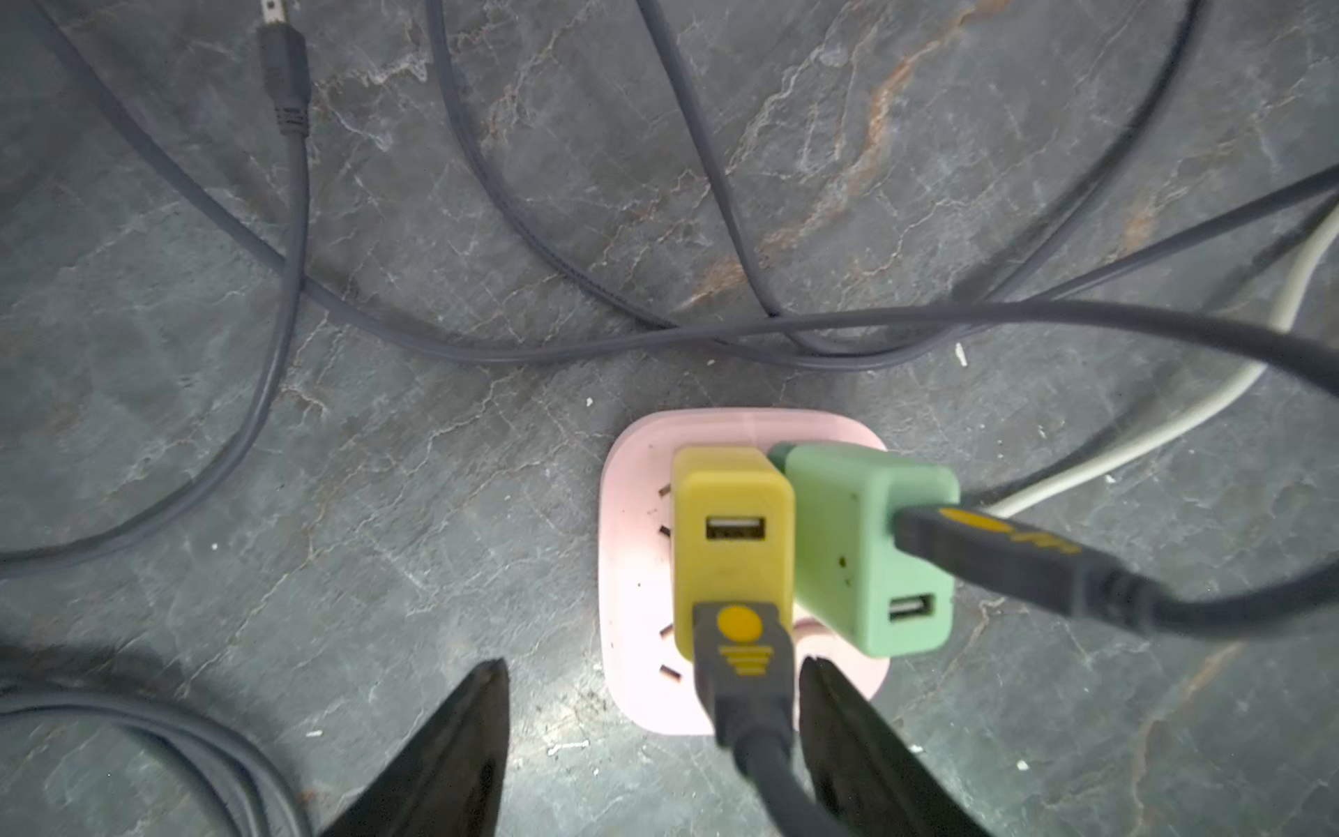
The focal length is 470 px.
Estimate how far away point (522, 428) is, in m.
0.169
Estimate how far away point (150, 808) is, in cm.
16.7
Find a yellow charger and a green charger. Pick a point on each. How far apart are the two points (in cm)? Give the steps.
Yellow charger: at (732, 492), depth ≈ 9.9 cm
Green charger: at (872, 591), depth ≈ 10.2 cm
Offset in the image plane ≈ 3.7 cm
Depth offset = 10.2 − 9.9 = 0.3 cm
Distance = √(offset in the image plane² + depth offset²) = √(3.7² + 0.3²) = 3.7 cm
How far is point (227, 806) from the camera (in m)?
0.166
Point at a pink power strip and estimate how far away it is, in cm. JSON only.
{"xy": [648, 672], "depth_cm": 14.8}
